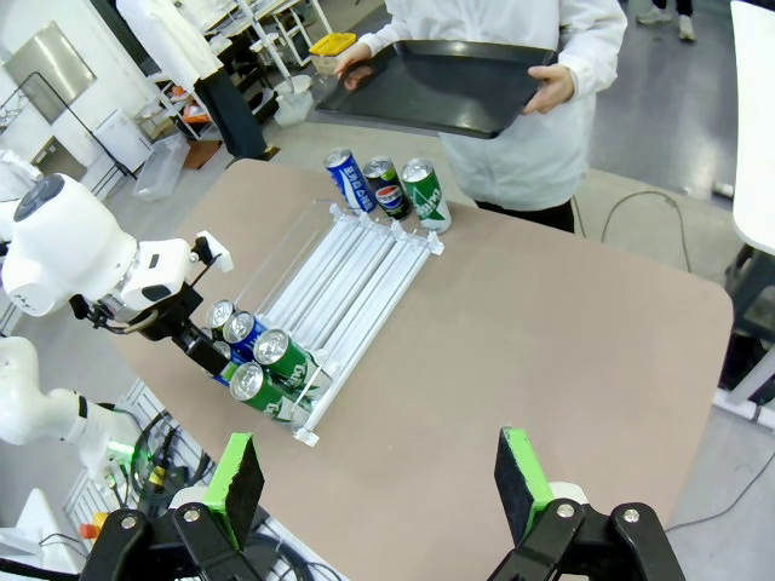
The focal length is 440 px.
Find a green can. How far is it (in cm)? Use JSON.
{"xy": [275, 350], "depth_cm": 54.3}
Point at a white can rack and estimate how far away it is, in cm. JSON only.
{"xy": [343, 266], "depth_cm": 76.5}
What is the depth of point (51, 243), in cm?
33.9
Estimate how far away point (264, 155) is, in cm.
271.8
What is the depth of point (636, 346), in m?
0.522
